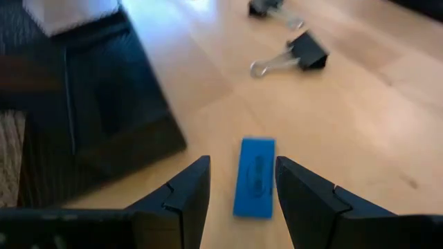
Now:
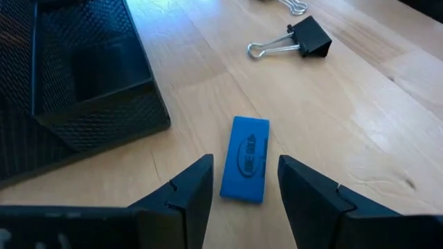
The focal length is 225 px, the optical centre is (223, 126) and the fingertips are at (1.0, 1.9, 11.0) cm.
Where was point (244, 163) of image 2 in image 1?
[254, 183]
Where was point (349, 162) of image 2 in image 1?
[354, 170]
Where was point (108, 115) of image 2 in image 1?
[133, 144]
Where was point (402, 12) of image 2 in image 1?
[397, 15]
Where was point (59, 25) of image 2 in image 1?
[86, 66]
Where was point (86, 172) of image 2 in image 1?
[117, 194]
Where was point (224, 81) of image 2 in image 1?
[231, 101]
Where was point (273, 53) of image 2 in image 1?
[275, 69]
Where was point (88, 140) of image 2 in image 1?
[117, 166]
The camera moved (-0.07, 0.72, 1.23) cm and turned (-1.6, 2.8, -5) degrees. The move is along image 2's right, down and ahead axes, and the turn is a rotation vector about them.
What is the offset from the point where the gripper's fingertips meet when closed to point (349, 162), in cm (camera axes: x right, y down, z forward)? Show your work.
In image 1: (354, 170)
Lens distortion: small
Without the rotation = (354, 170) rotated by (1.6, -2.8, 5) degrees = (335, 173)
Shift in x = 335 − 349 = -14 px
Pixels from centre = 335 − 223 = 112 px
Depth = (focal length × move right − pixels from centre × move ahead) / shift = (225 × (-0.07) − 112 × 1.23) / (-14) = (-15.75 − 137.76) / (-14) = -153.51 / (-14) = 11.0 cm
Right of the camera = (x − centre x) × depth / focal length = (349 − 223) × 11.0 / 225 = 6.2 cm
Down from the camera = (y − centre y) × depth / focal length = (162 − 126) × 11.0 / 225 = 1.8 cm
From the fingertips = (right, down, depth) − fingertips = (6.2, 1.8, 11.0) − (1.0, 1.9, 11.0) = (5.2, -0.1, 0.0) cm
Would closing now pinch that exact spot? no
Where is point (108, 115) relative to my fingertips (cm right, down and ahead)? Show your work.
In image 1: (133, 144)
Lens distortion: small
Without the rotation = (133, 144) rotated by (1.6, -2.8, 5) degrees = (119, 129)
Shift in y = 129 − 115 = 14 px
Pixels from centre = 129 − 126 = 3 px
Depth = (focal length × move down − pixels from centre × move ahead) / shift = (225 × 0.72 − 3 × 1.23) / 14 = (162 − 3.69) / 14 = 158.31 / 14 = 11.3 cm
Right of the camera = (x − centre x) × depth / focal length = (108 − 223) × 11.3 / 225 = -5.8 cm
Down from the camera = (y − centre y) × depth / focal length = (115 − 126) × 11.3 / 225 = -0.6 cm
From the fingertips = (right, down, depth) − fingertips = (-5.8, -0.6, 11.3) − (1.0, 1.9, 11.0) = (-6.8, -2.5, 0.3) cm
Would closing now pinch that exact spot? no
